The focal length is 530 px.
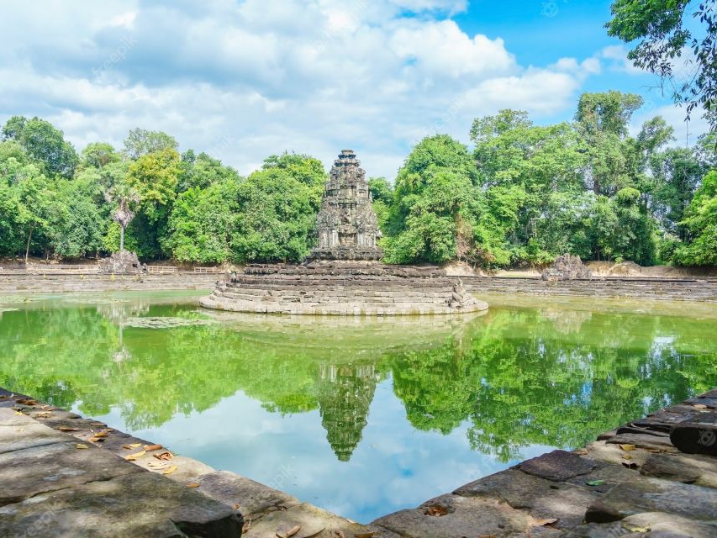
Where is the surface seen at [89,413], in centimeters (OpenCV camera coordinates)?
(-291, 156, 563)

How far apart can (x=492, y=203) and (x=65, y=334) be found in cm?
2913

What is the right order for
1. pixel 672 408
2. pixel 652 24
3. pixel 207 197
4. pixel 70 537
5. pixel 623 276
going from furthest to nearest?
pixel 207 197
pixel 623 276
pixel 652 24
pixel 672 408
pixel 70 537

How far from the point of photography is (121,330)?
12002 mm

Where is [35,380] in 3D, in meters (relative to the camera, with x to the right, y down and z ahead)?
(-4.37, 1.51, 7.05)

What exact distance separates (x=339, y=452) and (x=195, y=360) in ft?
15.7

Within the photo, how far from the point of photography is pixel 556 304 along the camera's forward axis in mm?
20989

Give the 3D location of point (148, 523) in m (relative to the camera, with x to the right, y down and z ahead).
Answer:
(-0.59, 0.72, 1.48)

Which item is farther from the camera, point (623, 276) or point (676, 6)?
point (623, 276)

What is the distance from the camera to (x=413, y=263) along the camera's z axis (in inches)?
1369

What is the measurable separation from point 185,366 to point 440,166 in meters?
31.9

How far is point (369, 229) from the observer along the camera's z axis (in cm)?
2397

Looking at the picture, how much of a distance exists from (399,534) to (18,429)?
6.23 feet

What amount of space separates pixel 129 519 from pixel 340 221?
22632 millimetres

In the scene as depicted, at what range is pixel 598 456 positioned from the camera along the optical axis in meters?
3.46

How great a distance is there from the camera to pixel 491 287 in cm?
2801

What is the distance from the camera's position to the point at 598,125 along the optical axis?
39.7 meters

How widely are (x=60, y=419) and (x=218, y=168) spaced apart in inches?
1747

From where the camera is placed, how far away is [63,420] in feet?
13.5

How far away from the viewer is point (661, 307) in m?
20.1

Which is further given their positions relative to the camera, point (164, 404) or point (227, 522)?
point (164, 404)

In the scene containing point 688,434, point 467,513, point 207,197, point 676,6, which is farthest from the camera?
point 207,197

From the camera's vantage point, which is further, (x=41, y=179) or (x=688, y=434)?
(x=41, y=179)
